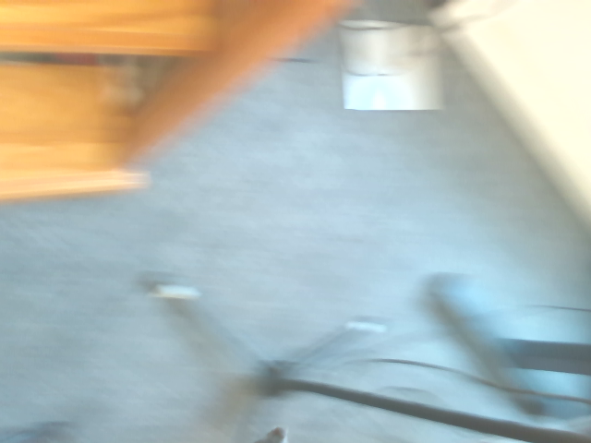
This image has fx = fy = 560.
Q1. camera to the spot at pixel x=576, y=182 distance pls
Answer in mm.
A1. around 1406mm

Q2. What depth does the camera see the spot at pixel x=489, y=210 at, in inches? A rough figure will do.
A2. around 52in

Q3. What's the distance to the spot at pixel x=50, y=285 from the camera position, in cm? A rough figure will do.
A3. around 80cm

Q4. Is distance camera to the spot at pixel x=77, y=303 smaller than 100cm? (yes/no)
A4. yes

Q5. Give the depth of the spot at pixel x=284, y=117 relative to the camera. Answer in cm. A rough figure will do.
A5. around 102cm

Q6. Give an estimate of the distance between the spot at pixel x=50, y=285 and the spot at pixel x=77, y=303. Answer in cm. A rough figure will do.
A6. around 4cm

